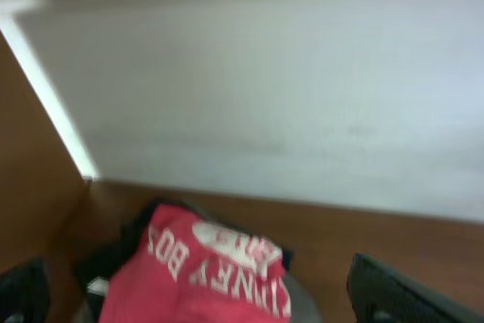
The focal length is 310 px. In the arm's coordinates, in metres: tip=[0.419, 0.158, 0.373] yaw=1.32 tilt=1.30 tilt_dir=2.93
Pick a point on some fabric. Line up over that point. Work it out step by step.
Fabric: at (198, 284)
Where the gripper would land: below the image
Offset right in the image ~ -0.036 m
Offset up in the image ~ 0.121 m
Image right, in the arm's axes = (cos(yaw), sin(yaw)) = (cos(1.32), sin(1.32)) = (0.248, 0.969)
Image up, in the arm's axes = (-sin(yaw), cos(yaw)) = (-0.969, 0.248)
Move = offset right * image right + offset up * image up = -0.036 * (0.248, 0.969) + 0.121 * (-0.969, 0.248) = (-0.126, -0.005) m
Target = tip + move = (0.419, 0.158) + (-0.126, -0.005) = (0.293, 0.153) m
Distance to move = sqrt((-0.126)**2 + (-0.005)**2) = 0.126 m
Already lined up (within 0.02 m)? 0.126 >= 0.02, so no
